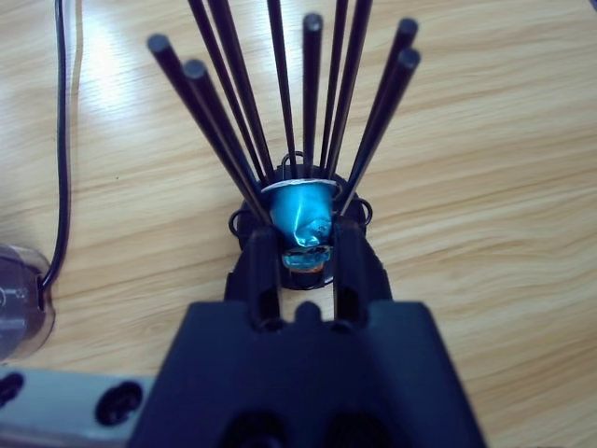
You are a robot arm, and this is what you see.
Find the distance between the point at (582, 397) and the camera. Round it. 22 cm
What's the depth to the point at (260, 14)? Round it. 29 cm
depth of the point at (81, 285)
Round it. 23 cm
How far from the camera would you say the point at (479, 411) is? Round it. 21 cm
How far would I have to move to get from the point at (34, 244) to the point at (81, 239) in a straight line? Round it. 4 cm
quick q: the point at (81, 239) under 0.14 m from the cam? no
